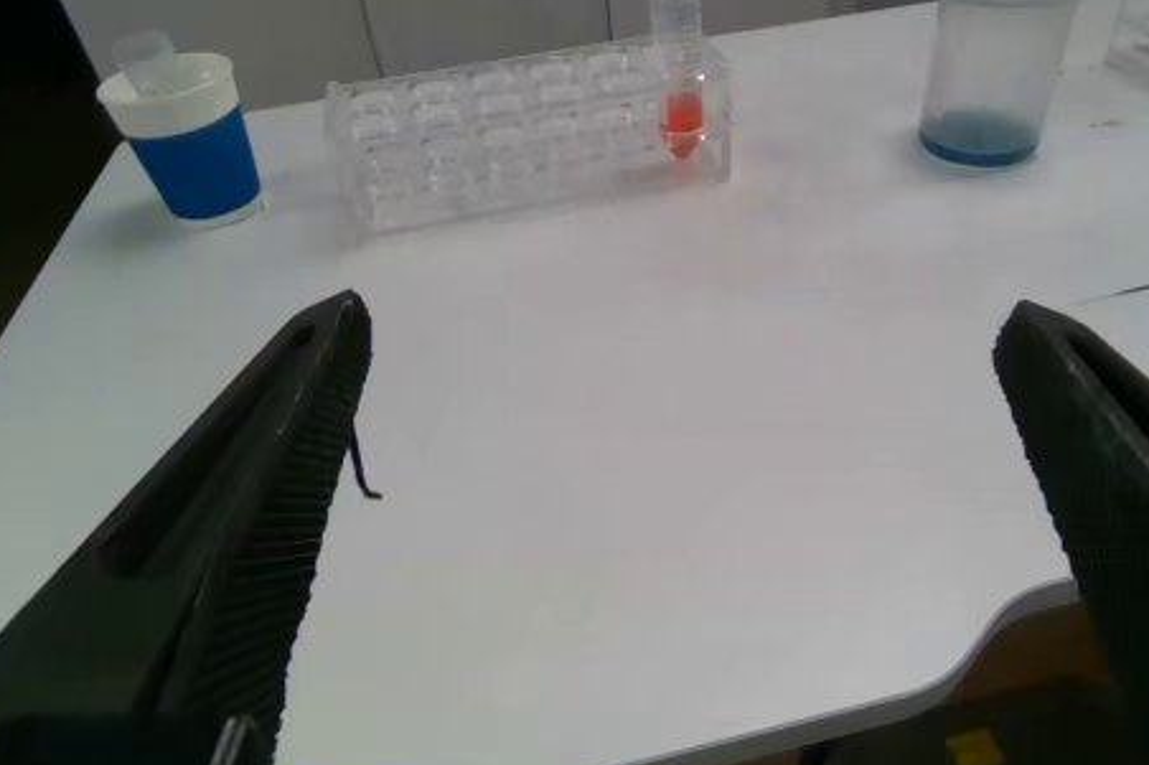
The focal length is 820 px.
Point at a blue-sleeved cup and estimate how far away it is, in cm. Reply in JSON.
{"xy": [181, 125], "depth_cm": 48.1}
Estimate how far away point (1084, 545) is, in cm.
9.8
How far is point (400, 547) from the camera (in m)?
0.328
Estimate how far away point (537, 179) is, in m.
0.504
